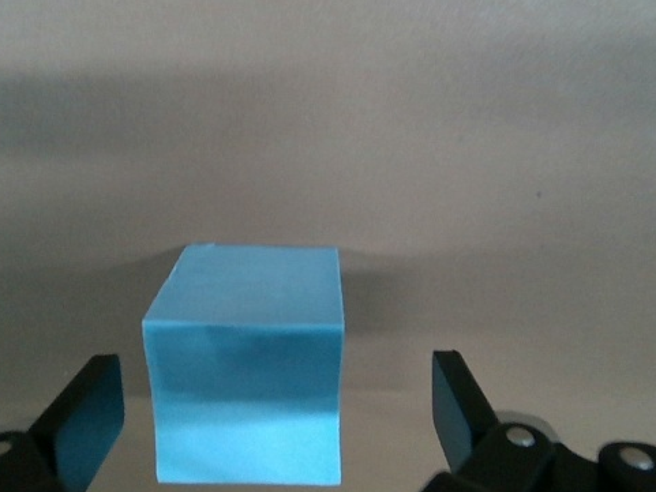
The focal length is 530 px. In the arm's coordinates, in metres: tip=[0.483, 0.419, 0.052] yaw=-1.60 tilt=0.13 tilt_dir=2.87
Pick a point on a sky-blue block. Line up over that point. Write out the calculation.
Sky-blue block: at (244, 329)
Where the gripper would land: (278, 363)
Error right in the picture ≈ -0.009 m
Error up in the picture ≈ 0.018 m
Picture right, in the arm's axes = (cos(yaw), sin(yaw)) = (cos(-1.60), sin(-1.60)) = (-0.029, -1.000)
Picture up, in the arm's axes = (-sin(yaw), cos(yaw)) = (1.000, -0.029)
Move = error right * picture right + error up * picture up = -0.009 * (-0.029, -1.000) + 0.018 * (1.000, -0.029) = (0.018, 0.008) m
Goal = tip + move = (0.483, 0.419) + (0.018, 0.008) = (0.501, 0.427) m
Length of the move = sqrt(0.018^2 + 0.008^2) = 0.01970 m
Lined up already (within 0.02 m)? 0.01970 < 0.02, so yes
